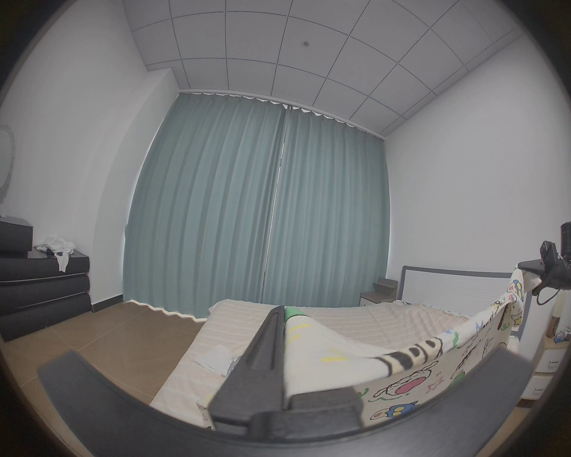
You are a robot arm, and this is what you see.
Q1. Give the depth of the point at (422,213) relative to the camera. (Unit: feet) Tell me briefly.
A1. About 4.7 feet.

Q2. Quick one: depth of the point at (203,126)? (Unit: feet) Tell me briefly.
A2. Depth: 5.2 feet.

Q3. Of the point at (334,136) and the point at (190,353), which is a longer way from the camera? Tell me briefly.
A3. The point at (334,136), by depth.

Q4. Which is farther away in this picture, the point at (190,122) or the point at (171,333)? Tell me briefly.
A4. It would be the point at (190,122).

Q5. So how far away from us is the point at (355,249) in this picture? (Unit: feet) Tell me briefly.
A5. Depth: 6.0 feet.

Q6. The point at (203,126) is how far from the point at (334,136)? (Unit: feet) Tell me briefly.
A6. It's about 5.8 feet.

